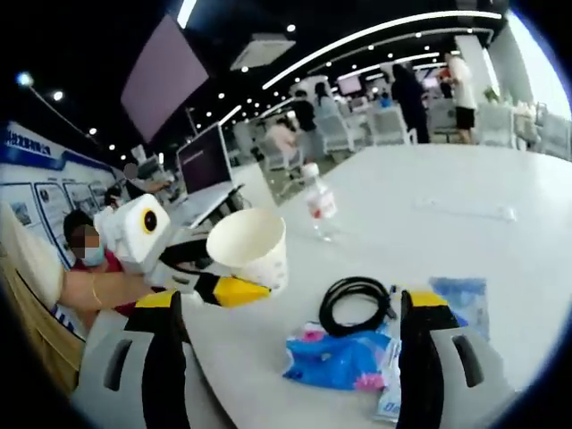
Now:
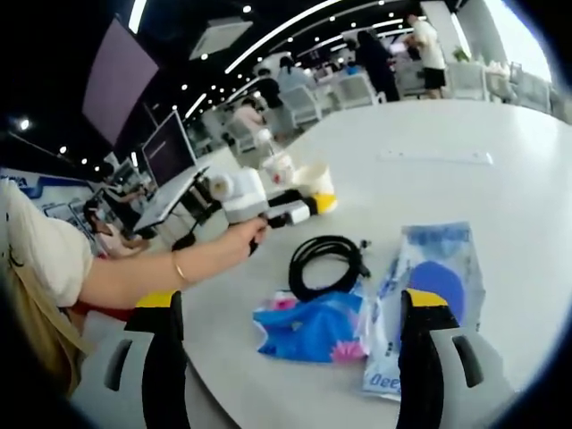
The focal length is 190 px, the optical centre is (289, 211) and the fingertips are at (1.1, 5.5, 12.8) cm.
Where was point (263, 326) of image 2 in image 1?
[292, 354]
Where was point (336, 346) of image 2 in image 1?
[360, 377]
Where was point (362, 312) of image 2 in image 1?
[388, 350]
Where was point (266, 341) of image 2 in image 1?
[292, 367]
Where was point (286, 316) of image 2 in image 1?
[318, 348]
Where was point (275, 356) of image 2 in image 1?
[300, 381]
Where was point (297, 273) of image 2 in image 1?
[328, 308]
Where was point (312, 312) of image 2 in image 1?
[342, 346]
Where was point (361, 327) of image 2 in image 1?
[385, 363]
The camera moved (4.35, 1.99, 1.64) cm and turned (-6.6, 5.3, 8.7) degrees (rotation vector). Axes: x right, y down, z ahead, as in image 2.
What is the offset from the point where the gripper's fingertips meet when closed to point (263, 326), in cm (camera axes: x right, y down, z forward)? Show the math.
In image 1: (292, 354)
Lens distortion: too large to triangulate
Depth ≈ 19.5 cm
Right of the camera ≈ -3.1 cm
Down from the camera ≈ 13.8 cm
Offset = (right, down, depth) − fingertips = (-3.1, 13.8, 19.5) − (1.1, 5.5, 12.8) = (-4.2, 8.3, 6.7) cm
Between the fingers? no
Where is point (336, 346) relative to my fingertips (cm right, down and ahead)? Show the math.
In image 1: (360, 377)
Lens distortion: too large to triangulate
Depth ≈ 14.6 cm
Right of the camera ≈ 4.6 cm
Down from the camera ≈ 13.1 cm
Offset = (right, down, depth) − fingertips = (4.6, 13.1, 14.6) − (1.1, 5.5, 12.8) = (3.5, 7.6, 1.8) cm
Between the fingers? no
